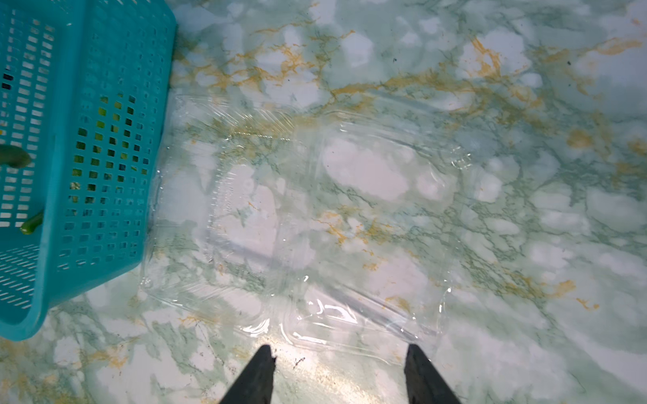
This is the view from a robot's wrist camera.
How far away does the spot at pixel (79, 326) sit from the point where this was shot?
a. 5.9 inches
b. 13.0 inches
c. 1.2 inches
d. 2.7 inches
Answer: b
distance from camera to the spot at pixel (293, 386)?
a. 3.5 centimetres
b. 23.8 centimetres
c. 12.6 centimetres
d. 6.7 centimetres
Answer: b
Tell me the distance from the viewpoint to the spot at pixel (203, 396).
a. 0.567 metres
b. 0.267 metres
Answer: b
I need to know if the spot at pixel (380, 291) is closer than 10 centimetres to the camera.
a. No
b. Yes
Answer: a
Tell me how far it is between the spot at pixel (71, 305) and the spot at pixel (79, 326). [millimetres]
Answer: 26 millimetres
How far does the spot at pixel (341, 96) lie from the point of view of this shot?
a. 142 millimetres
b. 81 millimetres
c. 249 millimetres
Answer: c
